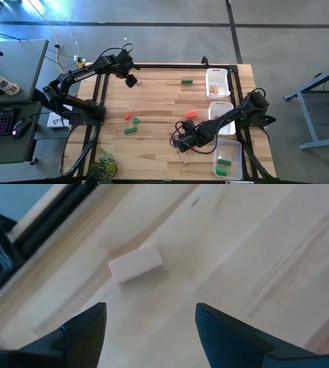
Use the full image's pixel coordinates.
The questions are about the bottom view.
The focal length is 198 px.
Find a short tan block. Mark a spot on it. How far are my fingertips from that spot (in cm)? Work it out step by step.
Where the fingertips would meet: at (155, 313), depth ≈ 11.0 cm
Short tan block: at (135, 264), depth ≈ 23.6 cm
Forward = object depth - fingertip depth = 23.6 - 11.0 = 12.6 cm
Right of the fingertips ≈ -1.1 cm
Down from the fingertips ≈ -3.6 cm
Total distance = sqrt(forward^2 + right^2 + down^2) = sqrt(12.6^2 + (-1.1)^2 + (-3.6)^2) = 13.2 cm
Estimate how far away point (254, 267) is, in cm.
24.1
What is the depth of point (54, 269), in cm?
25.8
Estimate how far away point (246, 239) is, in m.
0.243
